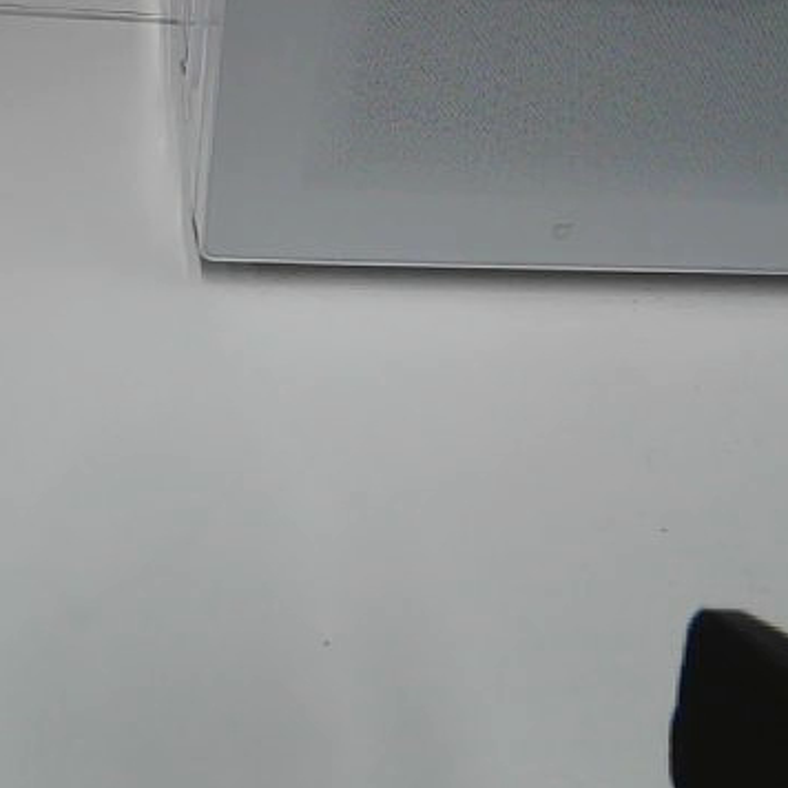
[request] Please say whether the microwave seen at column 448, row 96 lies to the right of the robot's hand.
(1) No (2) Yes
[reply] (2) Yes
[request] Up or down in the image to point at the microwave?
(1) down (2) up
[reply] (2) up
[request] Determine if the end effector, advanced 20 cm along its pointing direction, would still be short of the microwave.
(1) No (2) Yes
[reply] (2) Yes
